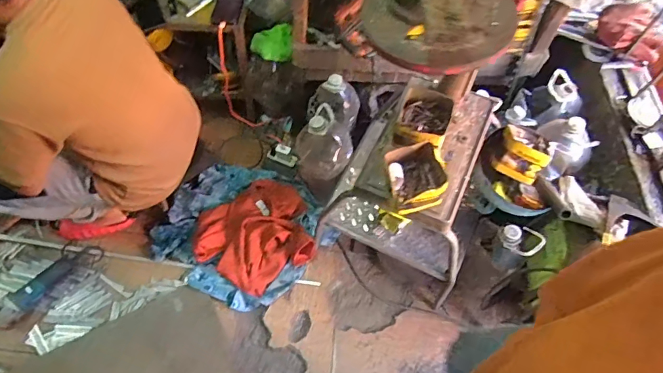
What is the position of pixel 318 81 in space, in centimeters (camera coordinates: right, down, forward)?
(-4.4, -33.6, 138.4)

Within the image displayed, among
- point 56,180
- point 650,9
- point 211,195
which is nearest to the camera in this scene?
point 56,180

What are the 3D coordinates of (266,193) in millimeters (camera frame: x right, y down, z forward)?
(-208, 23, 1378)

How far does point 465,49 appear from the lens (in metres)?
0.641

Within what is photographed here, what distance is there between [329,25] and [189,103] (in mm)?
461

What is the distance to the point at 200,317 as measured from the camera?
4.035ft

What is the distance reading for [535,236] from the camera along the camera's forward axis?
104.6cm

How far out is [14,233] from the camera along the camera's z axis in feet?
4.357

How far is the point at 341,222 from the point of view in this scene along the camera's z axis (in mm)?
1182

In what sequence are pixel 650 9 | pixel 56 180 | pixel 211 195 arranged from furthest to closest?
pixel 211 195, pixel 650 9, pixel 56 180

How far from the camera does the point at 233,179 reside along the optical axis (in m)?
1.458

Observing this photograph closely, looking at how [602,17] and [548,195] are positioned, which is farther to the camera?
[602,17]

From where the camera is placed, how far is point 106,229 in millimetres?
1324

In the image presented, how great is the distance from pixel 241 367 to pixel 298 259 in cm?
34.7

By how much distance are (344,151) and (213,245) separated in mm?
491

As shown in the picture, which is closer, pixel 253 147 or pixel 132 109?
pixel 132 109

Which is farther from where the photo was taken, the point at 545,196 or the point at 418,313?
the point at 418,313

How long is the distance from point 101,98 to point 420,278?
3.318 ft

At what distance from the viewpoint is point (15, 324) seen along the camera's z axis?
1.172 meters

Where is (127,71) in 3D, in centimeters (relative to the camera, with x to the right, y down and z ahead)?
(-48.6, -27.5, 101.9)

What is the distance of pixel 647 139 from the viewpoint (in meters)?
1.082

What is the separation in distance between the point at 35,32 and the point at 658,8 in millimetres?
1435

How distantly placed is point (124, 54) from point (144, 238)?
612 mm
